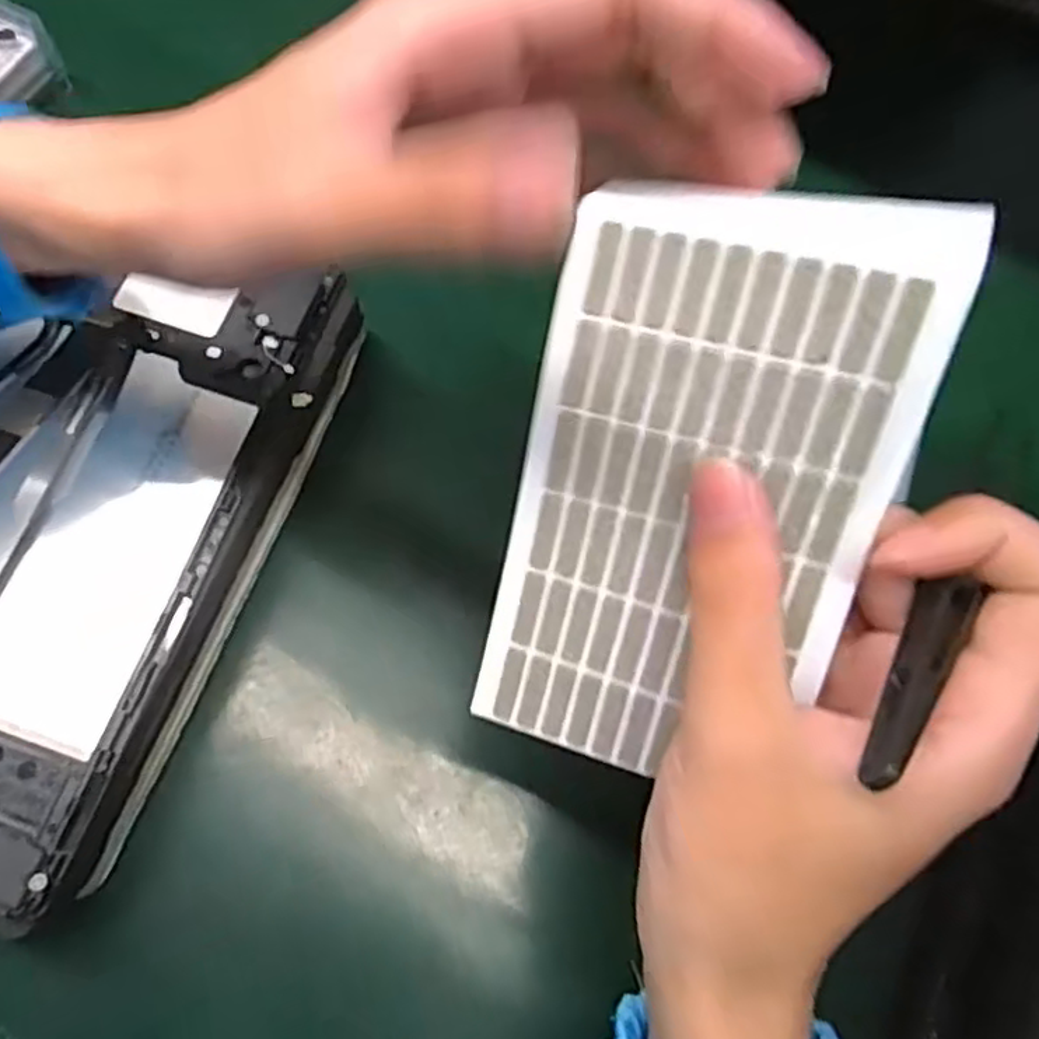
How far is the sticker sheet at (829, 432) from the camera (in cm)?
20.5
